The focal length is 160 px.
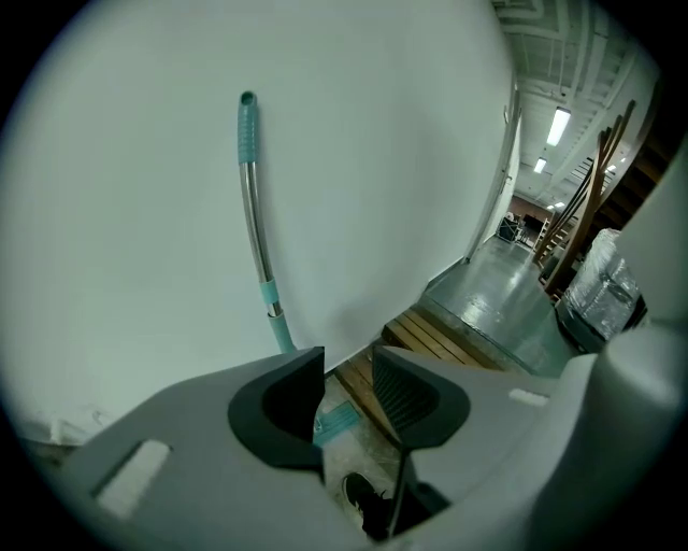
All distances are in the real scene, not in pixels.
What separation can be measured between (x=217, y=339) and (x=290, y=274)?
0.217m

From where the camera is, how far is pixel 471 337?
0.779 metres

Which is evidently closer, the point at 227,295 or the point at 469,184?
the point at 227,295

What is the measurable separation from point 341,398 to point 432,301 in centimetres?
78.1

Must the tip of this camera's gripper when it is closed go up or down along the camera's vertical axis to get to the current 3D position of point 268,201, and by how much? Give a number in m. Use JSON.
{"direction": "up", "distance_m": 0.154}

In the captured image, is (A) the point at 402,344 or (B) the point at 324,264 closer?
(B) the point at 324,264

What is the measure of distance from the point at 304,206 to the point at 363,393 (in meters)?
0.790

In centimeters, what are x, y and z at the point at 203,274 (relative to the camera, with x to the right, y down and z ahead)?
(-22.7, 1.3, 20.7)

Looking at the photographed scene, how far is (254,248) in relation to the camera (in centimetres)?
21.8

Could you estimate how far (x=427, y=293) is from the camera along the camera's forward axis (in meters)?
1.000

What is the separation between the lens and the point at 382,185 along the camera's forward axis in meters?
0.344

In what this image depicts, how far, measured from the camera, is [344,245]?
14.63 inches

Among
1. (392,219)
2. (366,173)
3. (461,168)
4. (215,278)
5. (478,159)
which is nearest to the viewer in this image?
(215,278)

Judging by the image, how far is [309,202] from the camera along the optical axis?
0.870 ft

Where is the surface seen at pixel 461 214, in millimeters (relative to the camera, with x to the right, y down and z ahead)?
(680, -309, 806)

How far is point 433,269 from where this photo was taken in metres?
0.916

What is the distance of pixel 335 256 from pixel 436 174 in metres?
0.443

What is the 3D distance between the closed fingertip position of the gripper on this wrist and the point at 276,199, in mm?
230

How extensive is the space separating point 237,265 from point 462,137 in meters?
0.834

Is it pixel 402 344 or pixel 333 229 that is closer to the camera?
pixel 333 229

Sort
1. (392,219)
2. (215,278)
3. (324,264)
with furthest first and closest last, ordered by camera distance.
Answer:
(392,219)
(324,264)
(215,278)

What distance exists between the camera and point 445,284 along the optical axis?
3.621 feet

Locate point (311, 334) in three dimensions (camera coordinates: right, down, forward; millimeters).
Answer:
(-108, 207, 468)

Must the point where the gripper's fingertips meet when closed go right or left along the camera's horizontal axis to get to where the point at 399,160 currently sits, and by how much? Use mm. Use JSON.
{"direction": "right", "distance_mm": 119}

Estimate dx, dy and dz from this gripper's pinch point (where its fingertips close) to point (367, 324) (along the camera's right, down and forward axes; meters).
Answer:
(0.085, 0.203, 0.582)

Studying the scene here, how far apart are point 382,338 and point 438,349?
329 mm

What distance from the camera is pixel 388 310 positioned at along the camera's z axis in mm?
772
